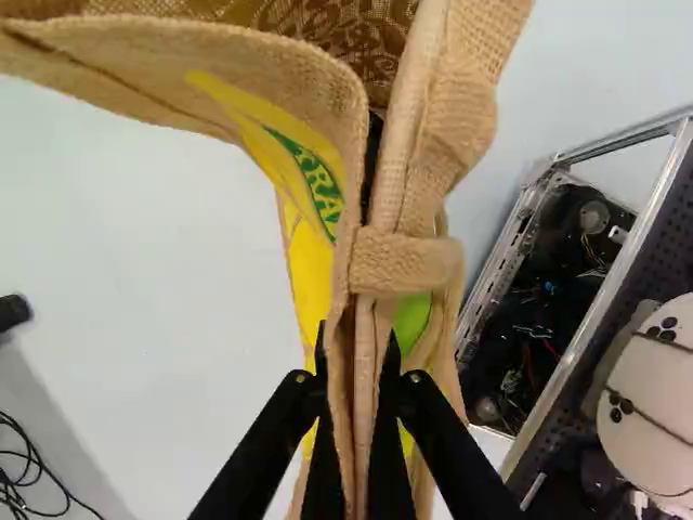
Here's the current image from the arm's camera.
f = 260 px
Q1. By how much does the camera's distance to the surface at (496, 428) exceed its distance to the surface at (423, 405)? Tell me briefly.
A1. Around 37.2 cm, I think.

Q2. Check whether the distance from the camera to the surface at (156, 493) exceeds 100 cm. Answer yes or no.
A2. no

Q3. Is the surface at (519, 328) nearer to the camera than the surface at (74, 311), or the other way round? Tell me briefly.
A3. That would be the surface at (519, 328).

